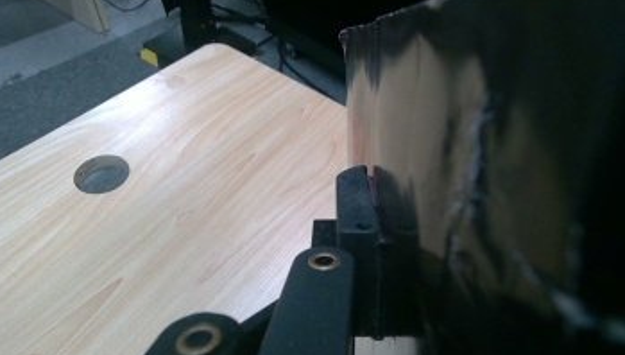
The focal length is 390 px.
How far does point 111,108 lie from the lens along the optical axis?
45.7 cm

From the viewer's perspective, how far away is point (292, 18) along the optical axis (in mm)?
1429

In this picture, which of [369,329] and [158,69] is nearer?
[369,329]

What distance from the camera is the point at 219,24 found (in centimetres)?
154.9

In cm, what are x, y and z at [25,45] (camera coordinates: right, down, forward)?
(-100.0, -46.1, 141.7)

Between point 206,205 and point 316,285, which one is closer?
point 316,285

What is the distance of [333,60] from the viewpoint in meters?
1.415

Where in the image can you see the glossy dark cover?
(532,185)

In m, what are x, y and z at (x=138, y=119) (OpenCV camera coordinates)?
(-0.195, -0.066, 0.451)

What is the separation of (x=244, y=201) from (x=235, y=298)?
0.100m

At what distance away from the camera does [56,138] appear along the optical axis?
1.382 feet

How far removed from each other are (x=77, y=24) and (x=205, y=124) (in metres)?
1.420

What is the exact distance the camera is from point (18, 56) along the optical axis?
137.8cm

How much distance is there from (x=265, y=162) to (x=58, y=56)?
1.340 m

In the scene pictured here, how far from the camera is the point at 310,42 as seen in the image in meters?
1.436

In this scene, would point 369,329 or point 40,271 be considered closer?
point 369,329

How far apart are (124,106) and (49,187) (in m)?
0.124

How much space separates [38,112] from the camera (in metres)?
1.229
